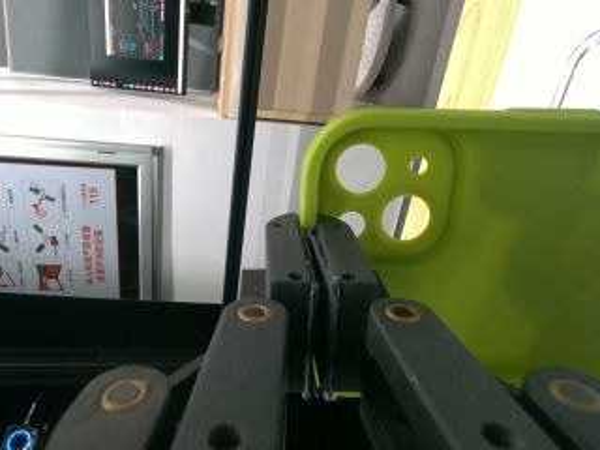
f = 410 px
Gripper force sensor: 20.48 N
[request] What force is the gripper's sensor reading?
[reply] 20.48 N
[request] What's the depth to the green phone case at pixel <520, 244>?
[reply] 0.10 meters
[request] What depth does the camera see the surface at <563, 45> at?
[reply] 0.23 meters
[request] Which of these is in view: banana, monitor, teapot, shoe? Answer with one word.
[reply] Monitor
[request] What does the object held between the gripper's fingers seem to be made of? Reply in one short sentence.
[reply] It seems to be made of soft, flexible plastic or silicone.
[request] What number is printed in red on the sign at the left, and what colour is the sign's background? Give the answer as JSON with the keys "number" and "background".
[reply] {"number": "119", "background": "white"}
